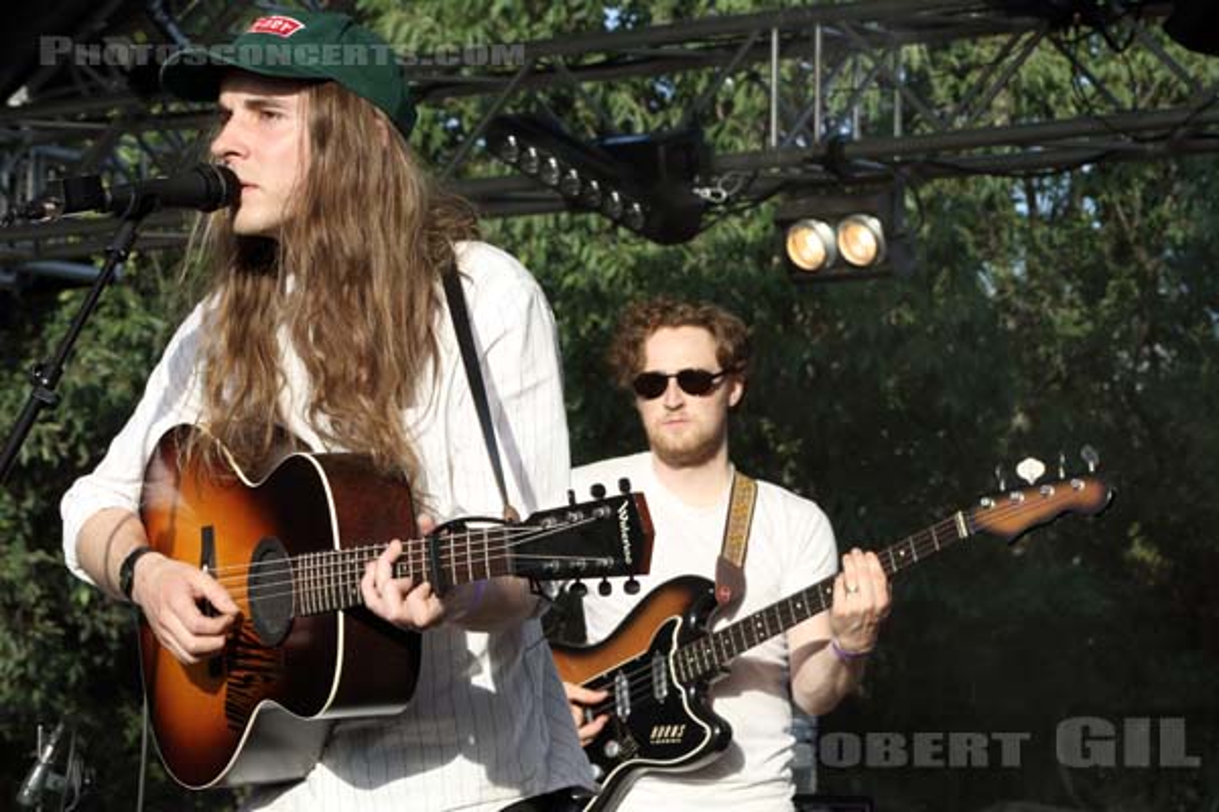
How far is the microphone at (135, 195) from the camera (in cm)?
314.6
